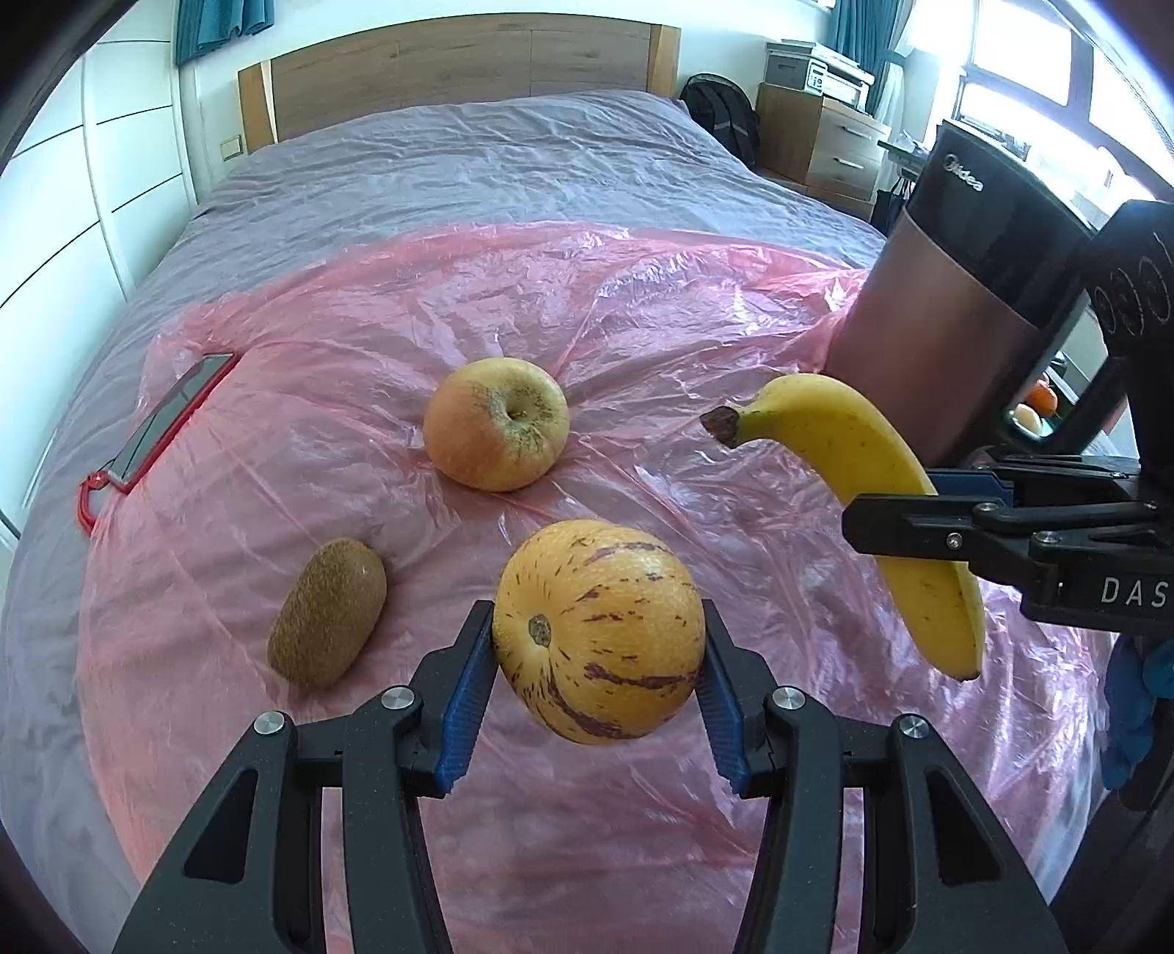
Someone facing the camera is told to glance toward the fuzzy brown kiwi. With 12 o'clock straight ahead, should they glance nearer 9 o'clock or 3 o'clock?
3 o'clock
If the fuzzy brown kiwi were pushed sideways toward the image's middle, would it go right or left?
Right
